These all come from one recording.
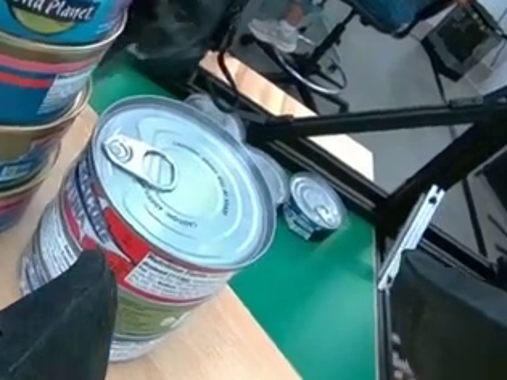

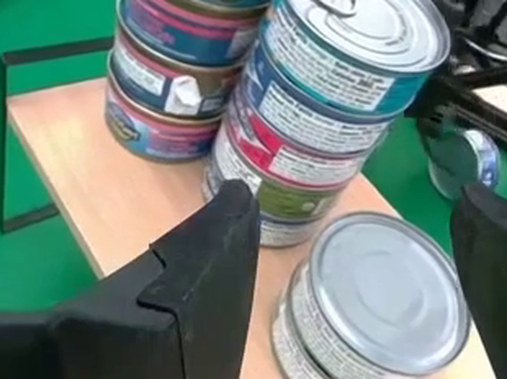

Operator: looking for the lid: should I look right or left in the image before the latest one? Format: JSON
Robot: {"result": "left"}
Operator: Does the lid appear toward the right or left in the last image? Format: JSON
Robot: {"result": "right"}
